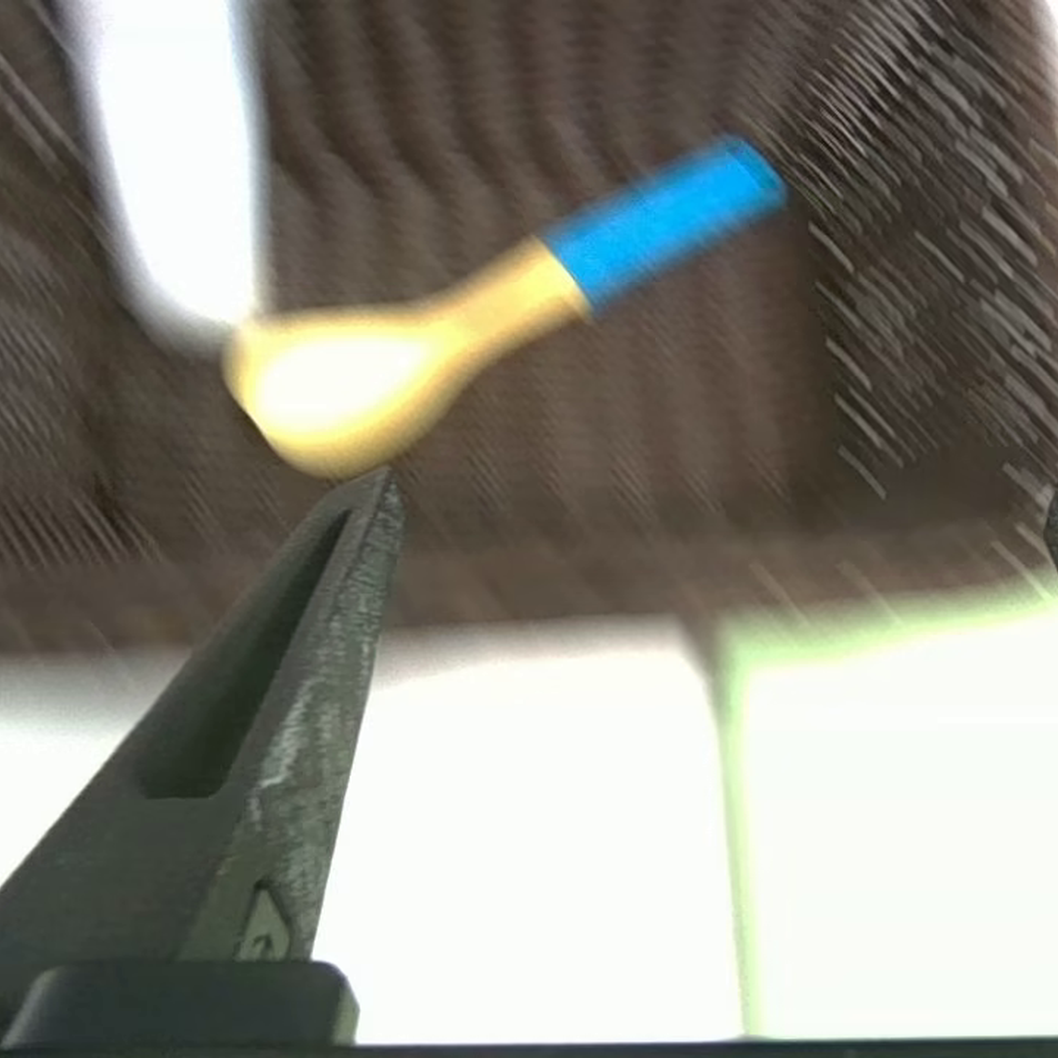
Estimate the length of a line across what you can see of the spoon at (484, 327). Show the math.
Actual size ≈ 17.3 cm
Endpoints: (248, 418), (741, 230)
Apparent size = √((741 − 248)² + (418 − 230)²) = 528 px
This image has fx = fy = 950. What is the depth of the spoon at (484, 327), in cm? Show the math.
Distance = focal length × actual size / apparent size = 950 × 17.3 / 528 = 31.1 cm
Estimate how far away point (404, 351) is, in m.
0.299
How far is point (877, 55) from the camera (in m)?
0.289
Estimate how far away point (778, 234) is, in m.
0.328
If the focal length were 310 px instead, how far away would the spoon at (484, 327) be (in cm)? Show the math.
Distance = focal length × actual size / apparent size = 310 × 17.3 / 528 = 10.2 cm
